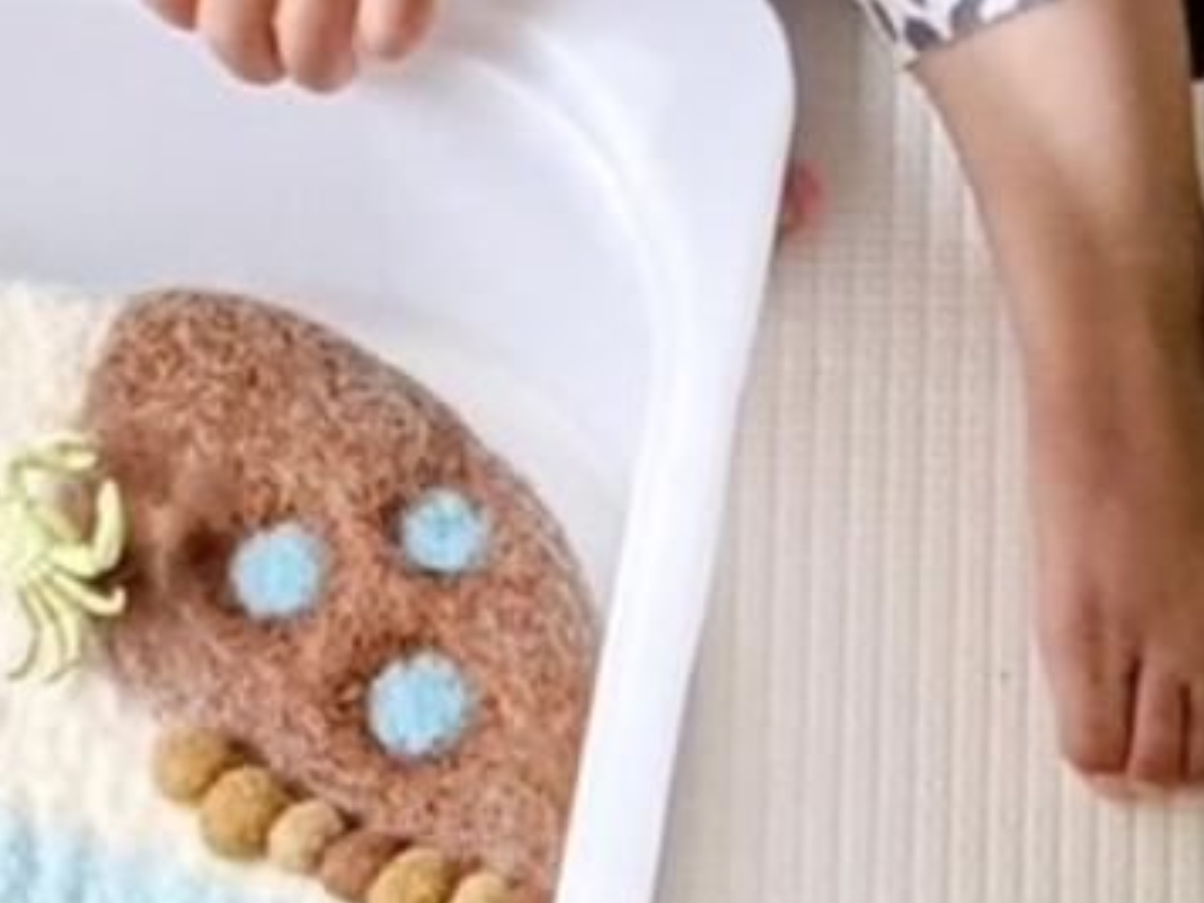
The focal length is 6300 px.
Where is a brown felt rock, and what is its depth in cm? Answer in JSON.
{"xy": [370, 603], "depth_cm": 160.0}
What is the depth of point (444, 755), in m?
1.587
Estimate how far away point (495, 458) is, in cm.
162.5
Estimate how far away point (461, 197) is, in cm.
158.7
